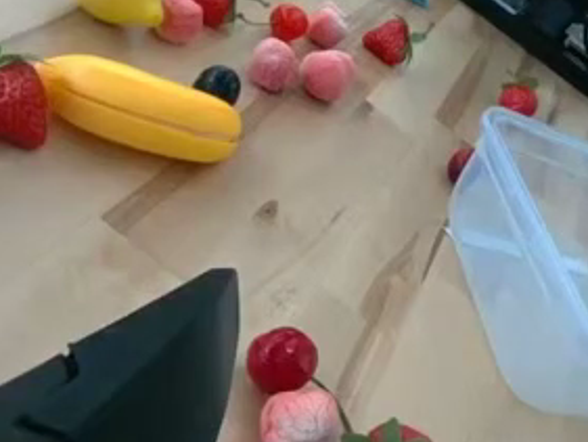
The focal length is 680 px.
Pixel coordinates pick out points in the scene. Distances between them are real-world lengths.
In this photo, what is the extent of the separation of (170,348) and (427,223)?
0.391m

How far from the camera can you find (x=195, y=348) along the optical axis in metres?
0.088

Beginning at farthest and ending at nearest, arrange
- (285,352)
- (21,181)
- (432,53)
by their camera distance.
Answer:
1. (432,53)
2. (21,181)
3. (285,352)

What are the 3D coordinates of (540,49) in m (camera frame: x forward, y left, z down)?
(0.969, -0.370, -0.257)

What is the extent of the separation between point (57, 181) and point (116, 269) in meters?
0.053

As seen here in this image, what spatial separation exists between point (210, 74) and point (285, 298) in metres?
0.149

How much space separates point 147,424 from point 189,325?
0.014m

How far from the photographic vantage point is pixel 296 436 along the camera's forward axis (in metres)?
0.269

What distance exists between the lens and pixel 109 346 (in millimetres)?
80

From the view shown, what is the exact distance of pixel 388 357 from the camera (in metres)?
0.358

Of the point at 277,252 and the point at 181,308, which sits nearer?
the point at 181,308

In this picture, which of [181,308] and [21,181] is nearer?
[181,308]

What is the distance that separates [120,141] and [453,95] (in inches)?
13.83

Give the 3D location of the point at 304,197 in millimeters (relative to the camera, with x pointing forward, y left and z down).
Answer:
(413, -7, -14)

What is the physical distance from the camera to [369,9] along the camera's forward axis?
71.0 cm

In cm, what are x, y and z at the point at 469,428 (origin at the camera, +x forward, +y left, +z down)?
(35.0, -9.2, 10.7)

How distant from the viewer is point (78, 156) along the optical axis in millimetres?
347

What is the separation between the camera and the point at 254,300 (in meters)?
0.341

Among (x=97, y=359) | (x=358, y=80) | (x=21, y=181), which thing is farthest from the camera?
(x=358, y=80)

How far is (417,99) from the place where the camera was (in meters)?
0.571

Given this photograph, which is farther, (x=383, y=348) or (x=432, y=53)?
(x=432, y=53)

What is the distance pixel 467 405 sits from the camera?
36.0 centimetres

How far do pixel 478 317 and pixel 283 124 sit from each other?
0.176m
